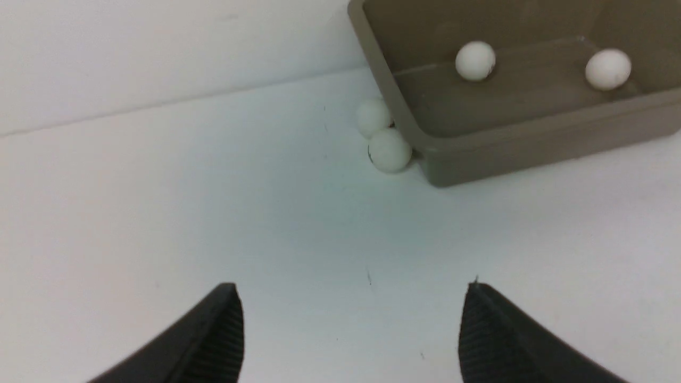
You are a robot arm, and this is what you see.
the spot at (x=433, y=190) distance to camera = 0.421 m
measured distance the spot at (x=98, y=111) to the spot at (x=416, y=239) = 0.351 m
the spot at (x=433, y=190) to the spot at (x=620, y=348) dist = 0.180 m
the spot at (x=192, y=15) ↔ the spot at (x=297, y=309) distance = 0.285 m
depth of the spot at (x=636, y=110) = 0.350 m
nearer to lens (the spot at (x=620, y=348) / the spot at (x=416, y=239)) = the spot at (x=620, y=348)
